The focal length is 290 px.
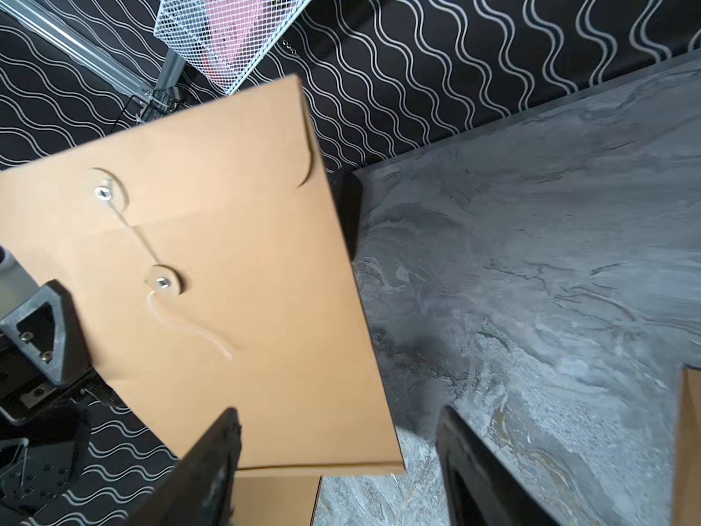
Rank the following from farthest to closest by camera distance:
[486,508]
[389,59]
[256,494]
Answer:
[256,494] > [389,59] > [486,508]

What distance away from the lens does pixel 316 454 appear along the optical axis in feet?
0.761

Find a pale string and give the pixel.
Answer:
(195,328)

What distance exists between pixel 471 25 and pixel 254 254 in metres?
0.415

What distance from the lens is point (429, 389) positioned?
0.367m

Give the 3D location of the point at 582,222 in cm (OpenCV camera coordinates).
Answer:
(24.7, -4.0, 32.3)

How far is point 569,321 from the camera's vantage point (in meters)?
0.298

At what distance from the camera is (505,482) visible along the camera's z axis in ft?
0.217

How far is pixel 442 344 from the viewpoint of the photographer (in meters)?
0.378

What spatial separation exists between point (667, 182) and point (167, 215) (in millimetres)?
422

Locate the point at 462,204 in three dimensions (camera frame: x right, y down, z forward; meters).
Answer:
(0.164, -0.081, 0.441)

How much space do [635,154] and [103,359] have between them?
53.2 centimetres

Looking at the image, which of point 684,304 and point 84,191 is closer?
point 84,191

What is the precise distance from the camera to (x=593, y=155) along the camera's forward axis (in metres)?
0.342

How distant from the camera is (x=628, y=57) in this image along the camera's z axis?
14.05 inches

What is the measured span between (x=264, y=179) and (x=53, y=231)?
0.154 metres

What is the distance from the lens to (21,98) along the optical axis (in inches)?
21.44

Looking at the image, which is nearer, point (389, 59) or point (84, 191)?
point (84, 191)
